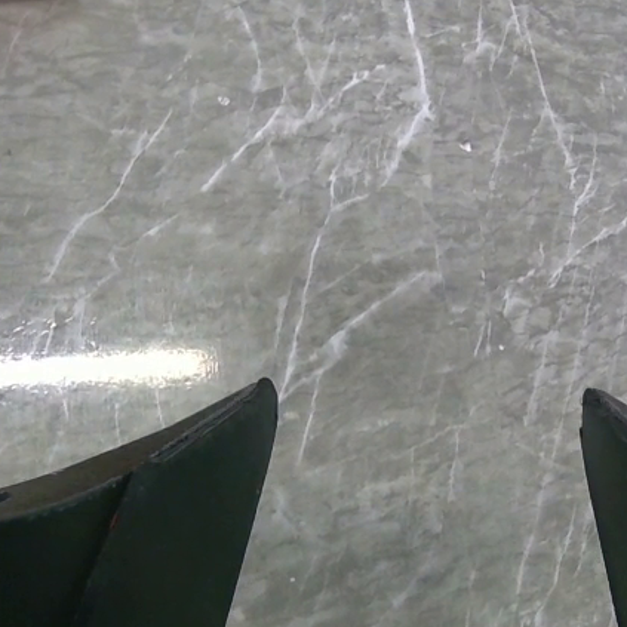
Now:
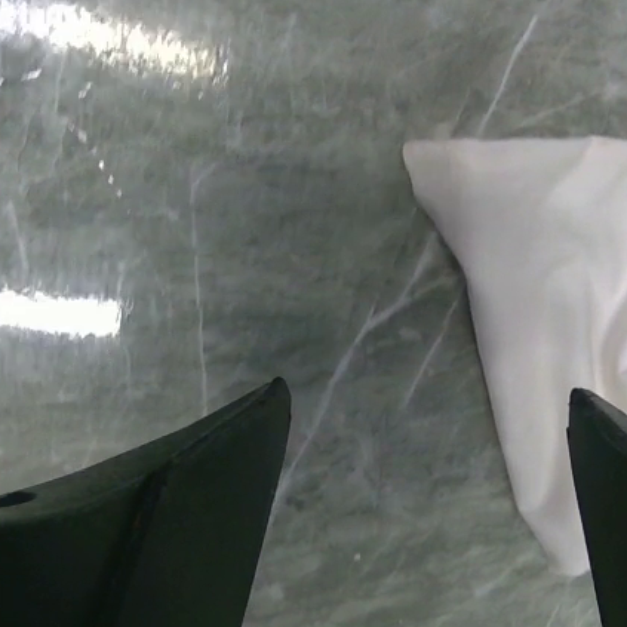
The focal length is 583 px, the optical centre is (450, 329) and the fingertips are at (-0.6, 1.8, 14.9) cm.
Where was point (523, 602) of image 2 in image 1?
[437, 608]
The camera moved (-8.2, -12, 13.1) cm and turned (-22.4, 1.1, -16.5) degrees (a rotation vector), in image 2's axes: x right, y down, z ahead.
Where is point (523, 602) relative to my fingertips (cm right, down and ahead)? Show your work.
Same point in image 1: (437, 608)
Lens distortion: small
With the camera's turn undone = (437, 608) rotated by (22.4, -1.1, 16.5) degrees = (387, 349)
Parallax in y = 349 - 602 = -253 px
Pixels from centre = 349 - 329 = 20 px
Depth = (focal length * move down - pixels from centre * move ahead) / parallax = (583 * (-12) - 20 * 13.1) / (-253) = (-6996 - 262) / (-253) = -7258 / (-253) = 28.7 cm
Right of the camera: about 3.7 cm
Down from the camera: about 13.6 cm
From the fingertips = (right, down, depth) - fingertips = (3.7, 13.6, 28.7) - (-0.6, 1.8, 14.9) = (4.3, 11.8, 13.8) cm
Would closing now pinch that exact spot? no
